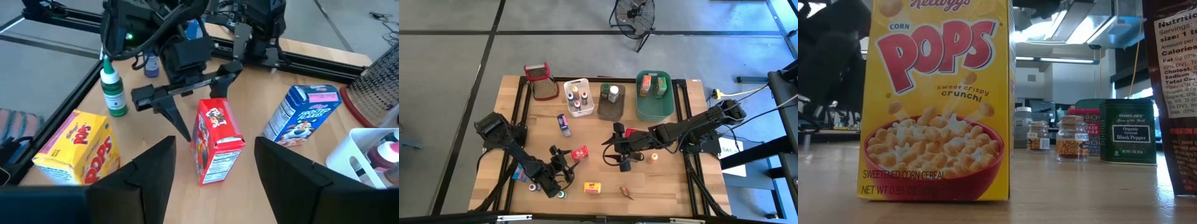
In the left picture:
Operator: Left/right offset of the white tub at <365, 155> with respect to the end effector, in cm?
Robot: 25cm right
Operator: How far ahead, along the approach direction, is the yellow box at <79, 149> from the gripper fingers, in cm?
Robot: roughly 8cm
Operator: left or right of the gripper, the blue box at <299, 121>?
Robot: right
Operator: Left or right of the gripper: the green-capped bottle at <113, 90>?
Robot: left
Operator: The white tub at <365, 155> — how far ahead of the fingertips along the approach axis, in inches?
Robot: roughly 7in
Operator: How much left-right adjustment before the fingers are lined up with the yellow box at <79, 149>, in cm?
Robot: 13cm left
